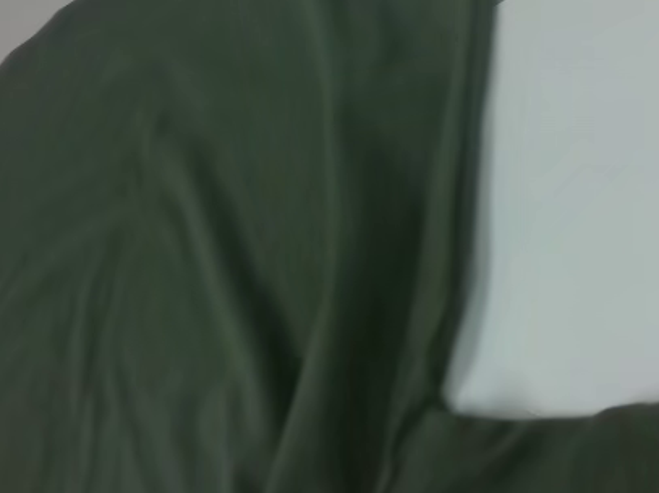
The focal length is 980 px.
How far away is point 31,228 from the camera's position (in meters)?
0.611

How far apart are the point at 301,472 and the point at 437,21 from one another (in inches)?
7.85

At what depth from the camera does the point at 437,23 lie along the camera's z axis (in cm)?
41.8

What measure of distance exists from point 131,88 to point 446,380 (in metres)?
0.353

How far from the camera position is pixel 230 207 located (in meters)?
0.462

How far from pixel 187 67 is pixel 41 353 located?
0.592ft

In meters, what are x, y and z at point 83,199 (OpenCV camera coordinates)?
(-0.145, -0.028, 0.581)

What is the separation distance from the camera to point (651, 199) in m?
0.303

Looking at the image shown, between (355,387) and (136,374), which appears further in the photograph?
(136,374)

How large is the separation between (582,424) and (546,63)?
143 millimetres

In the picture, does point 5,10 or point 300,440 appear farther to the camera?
point 5,10

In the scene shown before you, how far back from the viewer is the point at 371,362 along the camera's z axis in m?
0.345

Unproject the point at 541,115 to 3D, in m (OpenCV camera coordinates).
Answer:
(0.076, -0.047, 0.352)

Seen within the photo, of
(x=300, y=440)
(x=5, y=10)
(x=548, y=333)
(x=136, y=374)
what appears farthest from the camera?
(x=5, y=10)

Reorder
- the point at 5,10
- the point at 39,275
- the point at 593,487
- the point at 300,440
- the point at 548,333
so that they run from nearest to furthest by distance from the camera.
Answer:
the point at 593,487 → the point at 548,333 → the point at 300,440 → the point at 39,275 → the point at 5,10

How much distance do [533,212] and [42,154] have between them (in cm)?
41.5

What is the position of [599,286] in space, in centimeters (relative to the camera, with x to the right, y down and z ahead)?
(8.3, 1.2, 30.1)

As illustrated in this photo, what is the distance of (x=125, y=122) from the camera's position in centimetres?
59.1

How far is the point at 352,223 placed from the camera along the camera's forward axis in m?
0.387

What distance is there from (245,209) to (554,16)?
16.4 cm

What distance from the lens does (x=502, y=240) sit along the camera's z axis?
1.107ft

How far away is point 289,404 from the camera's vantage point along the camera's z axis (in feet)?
1.207
